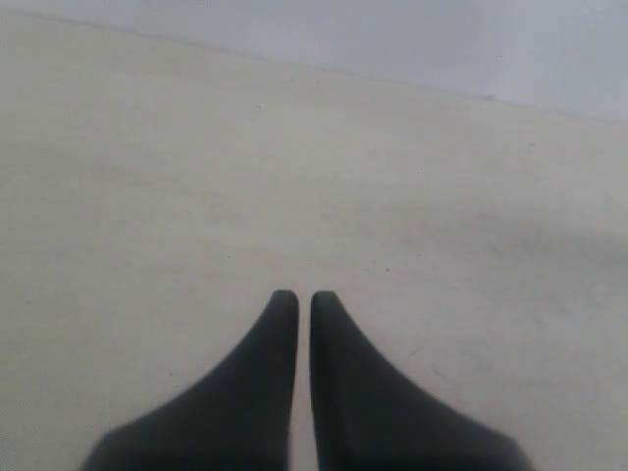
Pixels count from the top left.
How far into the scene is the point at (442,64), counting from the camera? 65.6cm
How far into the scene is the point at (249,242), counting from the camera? 35.8cm
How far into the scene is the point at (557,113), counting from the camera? 70.3cm
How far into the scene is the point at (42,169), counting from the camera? 36.8cm
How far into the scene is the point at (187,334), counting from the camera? 28.8cm
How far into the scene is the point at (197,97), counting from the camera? 51.0cm
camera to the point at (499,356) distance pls 32.8cm
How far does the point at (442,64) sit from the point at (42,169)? 50.4cm
